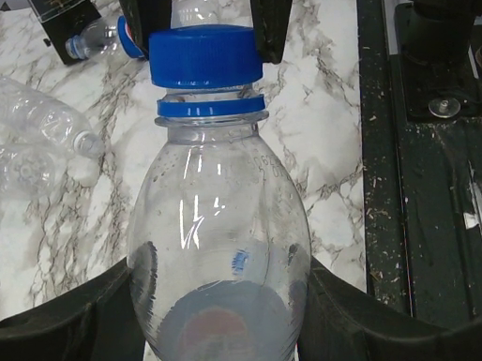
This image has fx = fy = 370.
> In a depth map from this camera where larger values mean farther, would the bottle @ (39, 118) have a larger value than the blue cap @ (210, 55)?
Yes.
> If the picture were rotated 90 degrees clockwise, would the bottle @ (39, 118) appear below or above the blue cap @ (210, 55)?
Above.
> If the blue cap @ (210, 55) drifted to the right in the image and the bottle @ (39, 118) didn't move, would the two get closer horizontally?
No.
